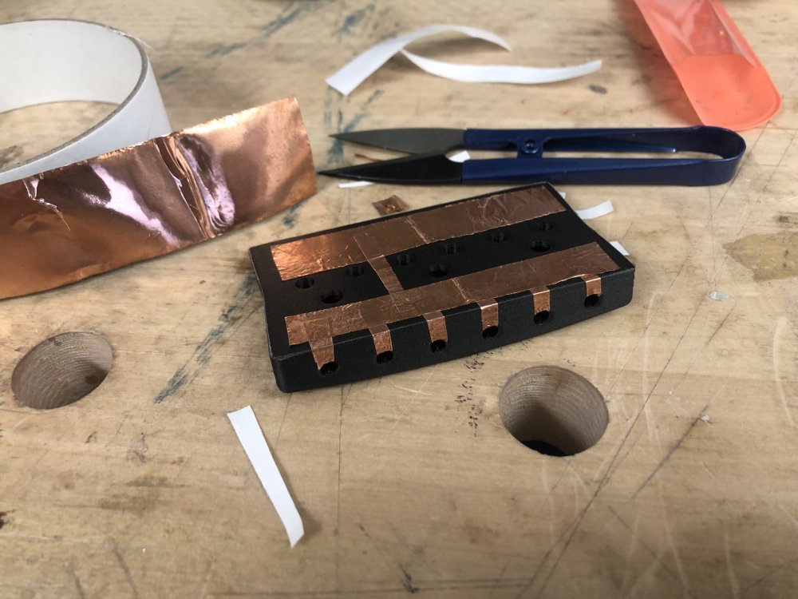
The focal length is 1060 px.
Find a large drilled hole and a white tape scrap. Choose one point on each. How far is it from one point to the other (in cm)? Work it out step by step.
Large drilled hole: at (553, 410), depth: about 21.6 cm
White tape scrap: at (449, 68), depth: about 30.2 cm
Gap in the image plane: about 9.0 cm
Depth gap = 30.2 - 21.6 = 8.6 cm
Straight-line distance = sqrt(gap in the image plane^2 + depth gap^2) = sqrt(9.0^2 + 8.6^2) = 12.4 cm
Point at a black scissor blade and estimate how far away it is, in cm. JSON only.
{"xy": [404, 170], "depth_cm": 25.5}
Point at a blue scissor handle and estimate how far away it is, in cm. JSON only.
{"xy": [606, 167], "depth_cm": 24.9}
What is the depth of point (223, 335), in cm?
22.1
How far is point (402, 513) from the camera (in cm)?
19.1
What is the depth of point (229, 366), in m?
0.215
